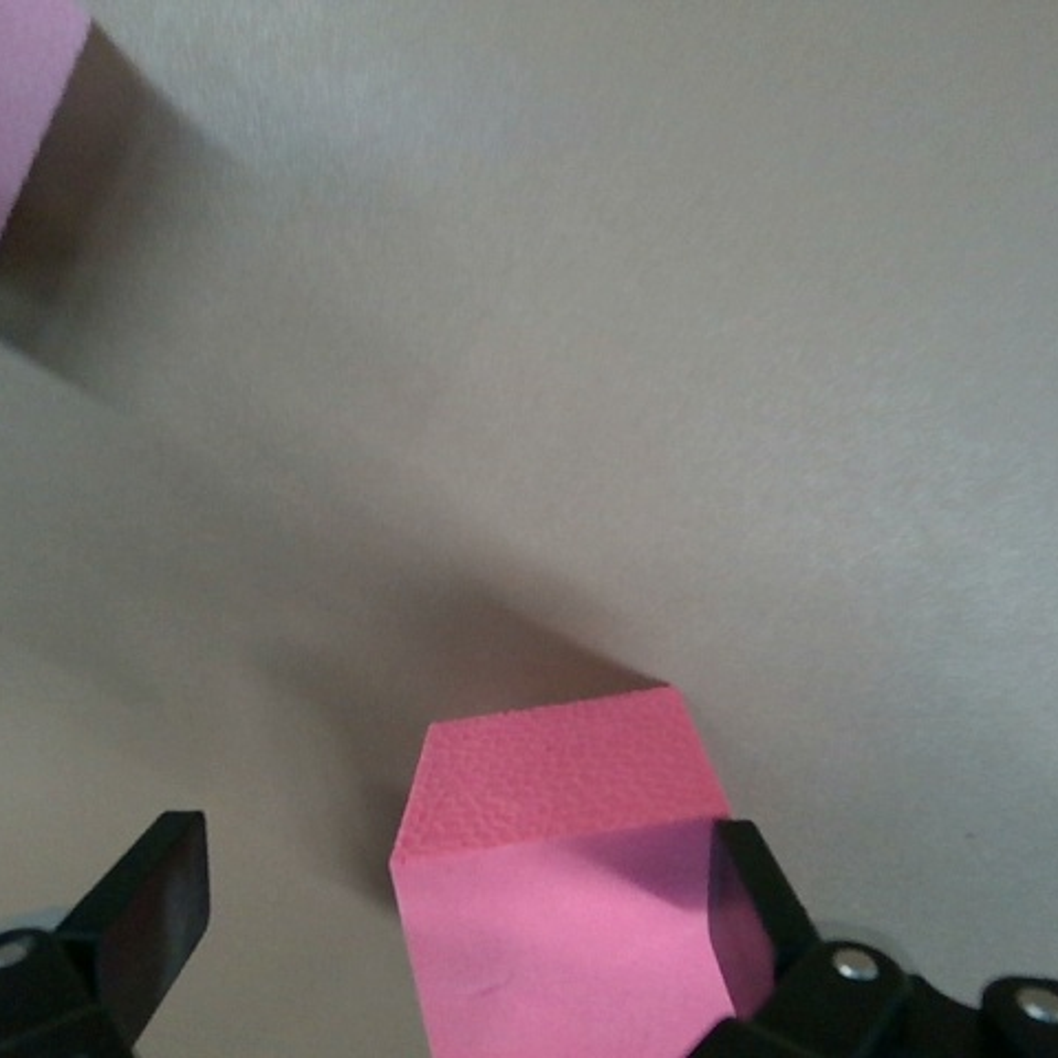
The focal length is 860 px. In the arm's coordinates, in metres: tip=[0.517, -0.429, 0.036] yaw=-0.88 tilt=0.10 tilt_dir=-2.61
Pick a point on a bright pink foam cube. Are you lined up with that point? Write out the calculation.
Bright pink foam cube: pixel (547, 869)
Where the gripper would land: (460, 861)
Error right in the image ≈ 0.016 m
Error up in the image ≈ 0.010 m
Image right, in the arm's axes = (cos(yaw), sin(yaw)) = (cos(-0.88), sin(-0.88)) = (0.637, -0.771)
Image up, in the arm's axes = (-sin(yaw), cos(yaw)) = (0.771, 0.637)
Move = error right * image right + error up * image up = 0.016 * (0.637, -0.771) + 0.010 * (0.771, 0.637) = (0.018, -0.006) m
Goal = tip + move = (0.517, -0.429) + (0.018, -0.006) = (0.535, -0.435) m
Length of the move = sqrt(0.018^2 + (-0.006)^2) = 0.019 m
Lined up (within 0.02 m)? 0.019 < 0.02, so yes
